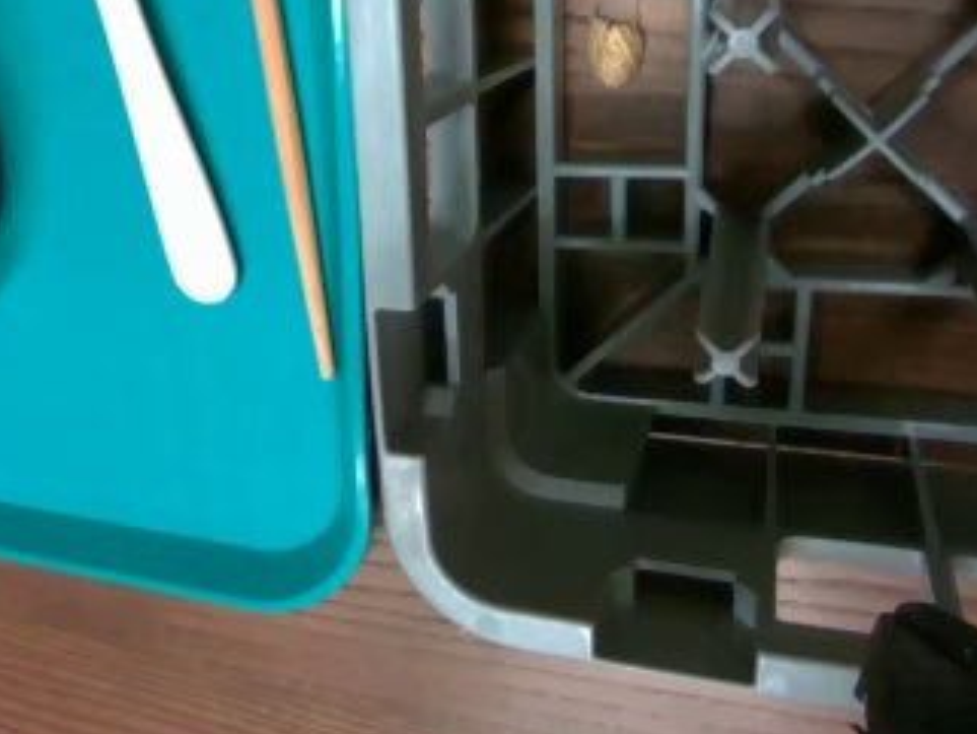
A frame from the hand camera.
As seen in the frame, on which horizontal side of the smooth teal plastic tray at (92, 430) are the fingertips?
right
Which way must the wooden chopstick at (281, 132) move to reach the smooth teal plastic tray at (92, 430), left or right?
left
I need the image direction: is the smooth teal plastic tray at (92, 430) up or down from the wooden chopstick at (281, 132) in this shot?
down
